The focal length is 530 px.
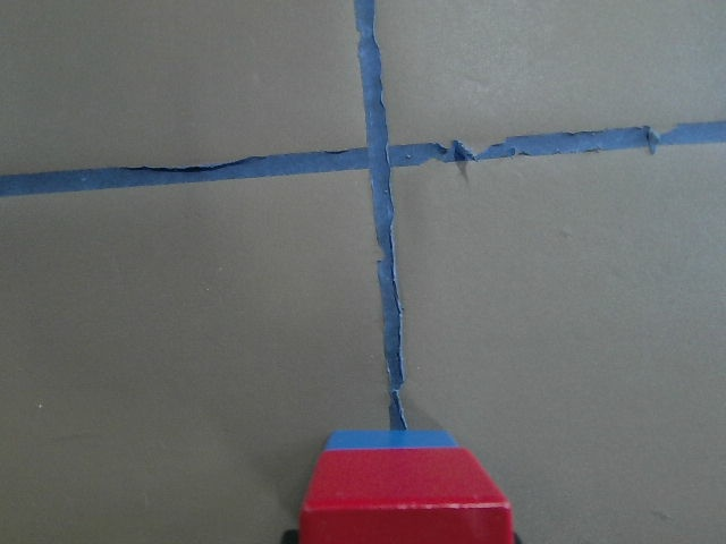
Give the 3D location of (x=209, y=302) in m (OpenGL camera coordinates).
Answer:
(-0.068, -0.012, -0.234)

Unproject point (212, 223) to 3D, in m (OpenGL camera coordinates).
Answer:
(-0.068, 0.023, -0.239)

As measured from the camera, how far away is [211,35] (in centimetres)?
24.9

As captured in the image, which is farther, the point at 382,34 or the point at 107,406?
the point at 382,34

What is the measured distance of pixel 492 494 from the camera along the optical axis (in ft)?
0.461

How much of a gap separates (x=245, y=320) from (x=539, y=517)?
152mm

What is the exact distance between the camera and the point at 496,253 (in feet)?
0.776

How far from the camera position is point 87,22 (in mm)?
251

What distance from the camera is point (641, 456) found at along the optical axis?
22.6 cm

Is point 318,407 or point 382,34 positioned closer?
point 318,407

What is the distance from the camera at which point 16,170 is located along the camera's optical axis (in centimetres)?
24.2

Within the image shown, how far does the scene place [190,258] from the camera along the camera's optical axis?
0.237m

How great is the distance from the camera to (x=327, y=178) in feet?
0.790

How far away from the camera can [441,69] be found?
0.810 feet

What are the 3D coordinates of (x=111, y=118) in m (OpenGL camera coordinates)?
(-0.117, 0.073, -0.245)

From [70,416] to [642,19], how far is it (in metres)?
0.319

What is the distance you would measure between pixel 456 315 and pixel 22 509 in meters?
0.205

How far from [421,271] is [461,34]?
11.5 centimetres

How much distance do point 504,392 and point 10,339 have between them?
21.8cm

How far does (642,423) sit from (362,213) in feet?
0.501

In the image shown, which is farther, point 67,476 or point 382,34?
point 382,34
